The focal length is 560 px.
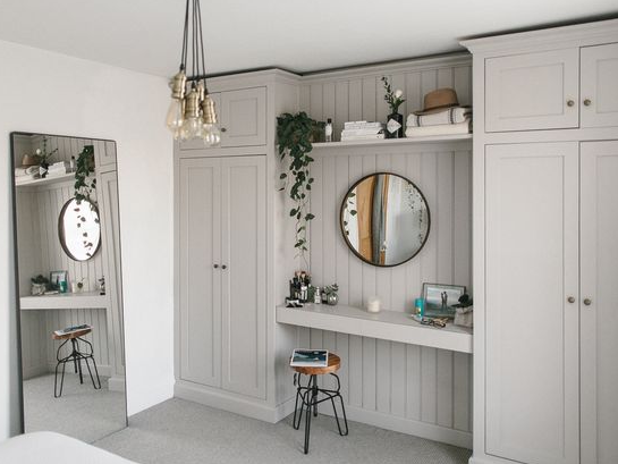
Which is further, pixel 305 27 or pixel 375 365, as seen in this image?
pixel 375 365

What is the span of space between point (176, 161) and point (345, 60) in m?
1.55

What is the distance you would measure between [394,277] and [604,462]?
1.56 meters

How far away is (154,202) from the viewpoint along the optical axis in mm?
4264

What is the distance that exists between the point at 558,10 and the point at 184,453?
10.7ft

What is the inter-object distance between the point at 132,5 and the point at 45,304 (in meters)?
1.89

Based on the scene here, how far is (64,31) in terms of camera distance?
2.98 metres

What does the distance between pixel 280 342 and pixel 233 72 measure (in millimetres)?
1991

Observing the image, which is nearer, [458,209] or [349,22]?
[349,22]

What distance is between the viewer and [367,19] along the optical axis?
2.88 meters

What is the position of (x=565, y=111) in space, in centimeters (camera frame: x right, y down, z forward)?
(134, -63, 303)

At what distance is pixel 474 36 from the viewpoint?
3233mm

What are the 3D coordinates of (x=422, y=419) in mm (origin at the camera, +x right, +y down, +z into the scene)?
(756, 1253, 3875)

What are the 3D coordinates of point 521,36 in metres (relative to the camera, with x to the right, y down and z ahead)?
(1.14, -1.05, 3.09)

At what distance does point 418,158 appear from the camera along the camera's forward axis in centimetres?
379

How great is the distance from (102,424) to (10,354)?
831 millimetres

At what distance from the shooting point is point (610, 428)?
9.85 feet

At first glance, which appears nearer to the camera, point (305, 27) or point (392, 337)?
point (305, 27)

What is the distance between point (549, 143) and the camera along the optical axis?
308 cm

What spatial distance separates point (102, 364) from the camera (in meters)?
3.71

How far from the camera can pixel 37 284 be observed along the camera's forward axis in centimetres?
334
